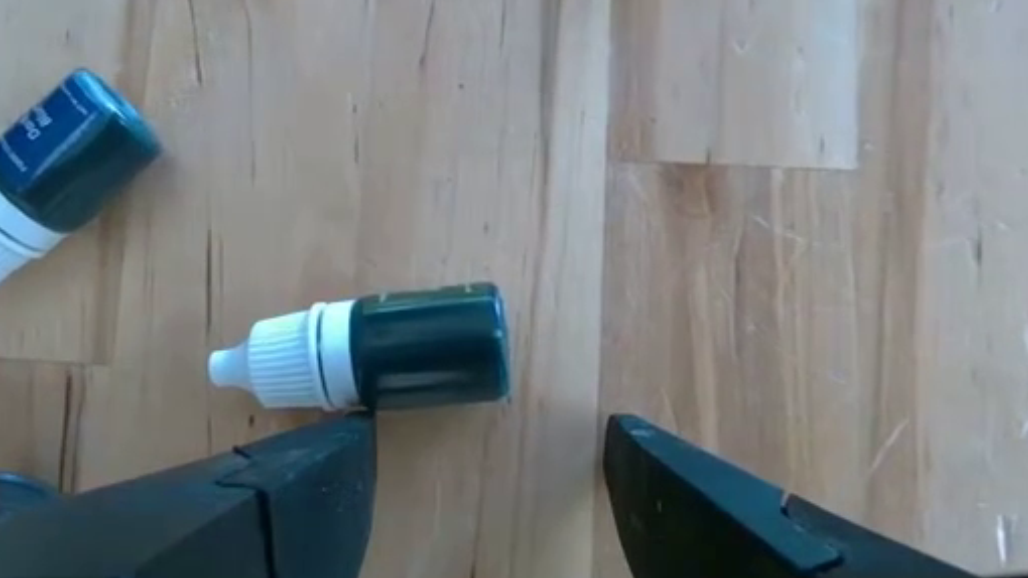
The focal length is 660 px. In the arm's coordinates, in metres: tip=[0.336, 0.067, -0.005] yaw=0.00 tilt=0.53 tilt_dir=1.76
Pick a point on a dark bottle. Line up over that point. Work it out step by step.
Dark bottle: at (375, 351)
Going straight down, the gripper lands at: (503, 438)
Offset right in the image ≈ -0.020 m
Offset up in the image ≈ 0.014 m
Image right, in the arm's axes = (cos(yaw), sin(yaw)) = (cos(0.00), sin(0.00)) = (1.000, 0.000)
Image up, in the arm's axes = (-sin(yaw), cos(yaw)) = (0.000, 1.000)
Move = offset right × image right + offset up × image up = -0.020 × (1.000, 0.000) + 0.014 × (0.000, 1.000) = (-0.020, 0.014) m
New position = tip + move = (0.336, 0.067) + (-0.020, 0.014) = (0.316, 0.081) m
Distance to move = √((-0.020)² + 0.014²) = 0.024 m
Lined up already (within 0.02 m)? 0.024 ≥ 0.02, so no
